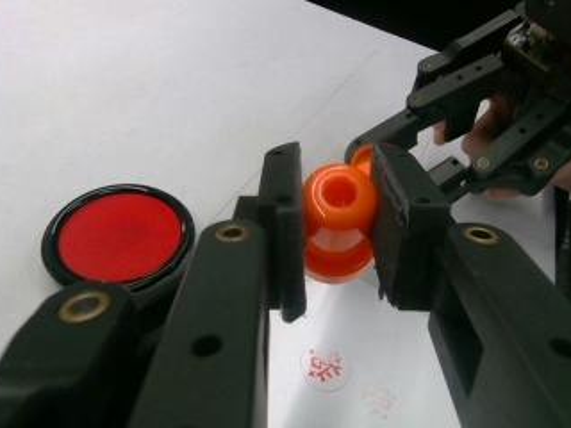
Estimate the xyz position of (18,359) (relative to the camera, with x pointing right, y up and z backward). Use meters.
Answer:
(-0.034, -0.019, -0.051)

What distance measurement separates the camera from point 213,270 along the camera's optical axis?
67 millimetres

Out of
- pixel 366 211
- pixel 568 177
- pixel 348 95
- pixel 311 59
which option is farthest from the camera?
pixel 311 59

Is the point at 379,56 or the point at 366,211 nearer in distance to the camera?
the point at 366,211

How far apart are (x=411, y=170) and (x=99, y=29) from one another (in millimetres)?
352

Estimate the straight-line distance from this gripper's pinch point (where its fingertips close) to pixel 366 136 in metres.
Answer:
0.086

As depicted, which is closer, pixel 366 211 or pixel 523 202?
pixel 366 211

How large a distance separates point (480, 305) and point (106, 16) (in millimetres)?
409

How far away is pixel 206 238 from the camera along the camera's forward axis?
76 millimetres

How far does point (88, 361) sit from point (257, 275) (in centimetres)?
2.7

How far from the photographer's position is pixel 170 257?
18.8cm

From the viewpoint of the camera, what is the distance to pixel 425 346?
19.0 cm

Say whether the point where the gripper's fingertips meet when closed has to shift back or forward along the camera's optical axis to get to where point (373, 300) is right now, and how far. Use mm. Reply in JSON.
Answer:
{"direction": "forward", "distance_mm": 97}

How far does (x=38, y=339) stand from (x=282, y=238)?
0.044 meters

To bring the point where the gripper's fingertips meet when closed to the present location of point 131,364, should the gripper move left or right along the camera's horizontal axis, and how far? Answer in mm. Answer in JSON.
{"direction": "left", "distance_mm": 36}

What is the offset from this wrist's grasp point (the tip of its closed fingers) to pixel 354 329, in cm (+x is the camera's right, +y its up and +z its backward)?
(2.3, -6.2, -8.4)

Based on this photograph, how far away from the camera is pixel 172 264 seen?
186 mm

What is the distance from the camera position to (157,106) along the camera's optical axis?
0.287 metres

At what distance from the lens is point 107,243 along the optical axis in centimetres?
18.9

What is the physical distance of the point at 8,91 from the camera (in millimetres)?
270

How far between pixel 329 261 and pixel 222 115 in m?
0.216

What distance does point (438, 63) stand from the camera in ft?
0.611

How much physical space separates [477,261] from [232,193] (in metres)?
0.188

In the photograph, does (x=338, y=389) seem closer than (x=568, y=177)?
Yes

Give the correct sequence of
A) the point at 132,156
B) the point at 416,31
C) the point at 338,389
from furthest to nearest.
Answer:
1. the point at 416,31
2. the point at 132,156
3. the point at 338,389

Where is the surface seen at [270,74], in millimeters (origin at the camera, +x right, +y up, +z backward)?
(-13, 124, -345)

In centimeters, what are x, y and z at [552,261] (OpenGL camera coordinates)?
(17.9, -3.2, -24.7)
